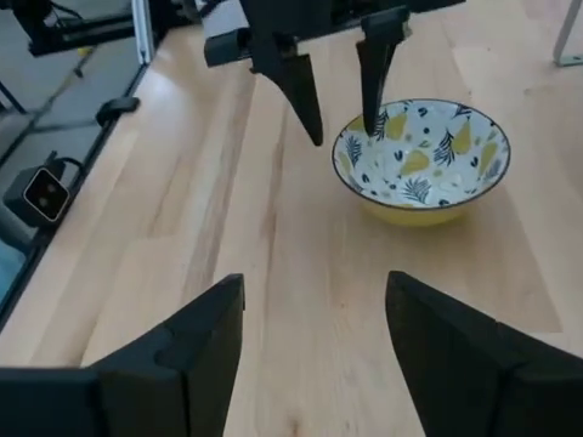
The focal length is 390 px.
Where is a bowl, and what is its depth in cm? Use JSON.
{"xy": [422, 169], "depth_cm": 32.7}
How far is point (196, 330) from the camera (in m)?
0.070
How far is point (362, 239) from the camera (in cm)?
31.1
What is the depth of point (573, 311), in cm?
24.1
